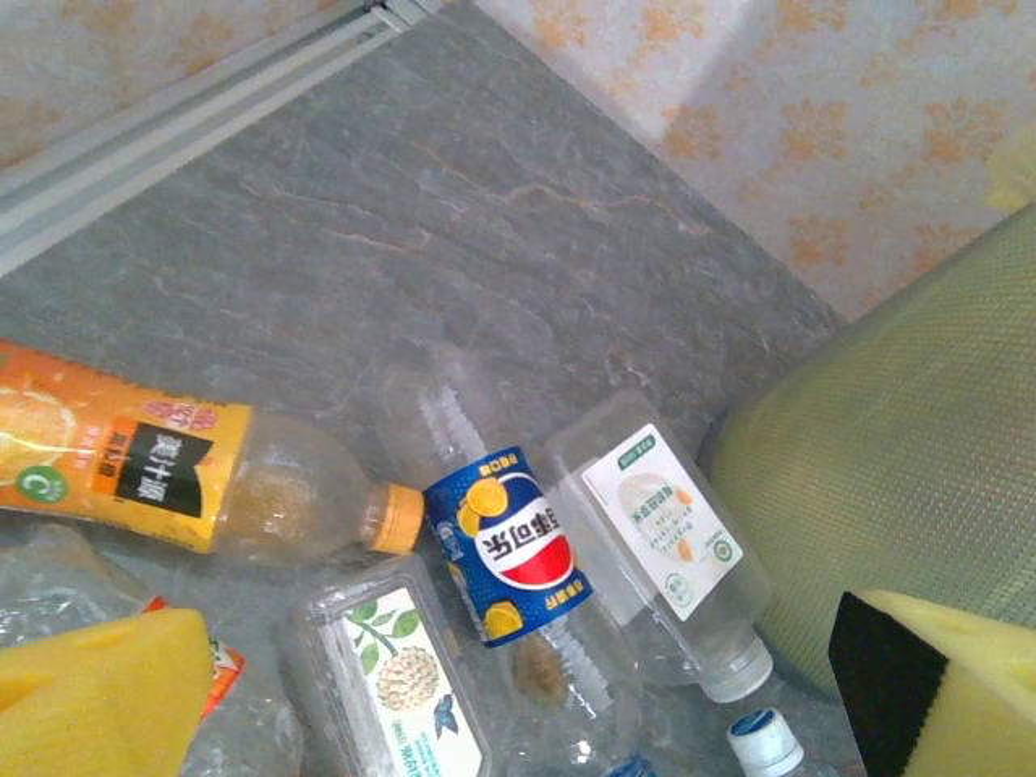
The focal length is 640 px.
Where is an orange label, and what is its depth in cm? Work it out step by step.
Pixel: (106, 449)
Edges: (87, 518), (125, 380)
Apparent size = √((125 - 87)² + (518 - 380)²) = 143 px
Actual size ≈ 5.3 cm
Depth = focal length × actual size / apparent size = 640 × 5.3 / 143 = 23.7 cm
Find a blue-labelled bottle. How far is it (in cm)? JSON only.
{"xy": [447, 436], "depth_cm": 29.5}
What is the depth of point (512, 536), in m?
0.28
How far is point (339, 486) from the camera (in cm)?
26.7
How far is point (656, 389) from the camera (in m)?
0.44
